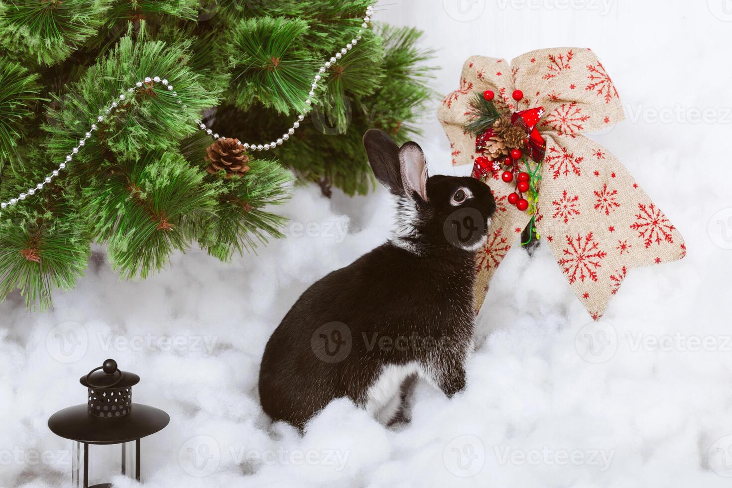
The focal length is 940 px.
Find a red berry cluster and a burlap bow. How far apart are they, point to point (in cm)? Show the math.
Red berry cluster: at (510, 163), depth: about 84.5 cm
Burlap bow: at (570, 173), depth: about 81.7 cm
Offset in the image plane: about 4.9 cm
Depth offset = 84.5 - 81.7 = 2.8 cm
Total distance = sqrt(offset in the image plane^2 + depth offset^2) = sqrt(4.9^2 + 2.8^2) = 5.6 cm
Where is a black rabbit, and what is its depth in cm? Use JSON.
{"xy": [386, 301], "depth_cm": 79.5}
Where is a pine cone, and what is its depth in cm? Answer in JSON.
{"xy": [227, 157], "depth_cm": 82.8}
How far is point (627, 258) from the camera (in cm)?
81.0
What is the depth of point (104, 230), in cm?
78.3
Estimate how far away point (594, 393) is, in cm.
79.2
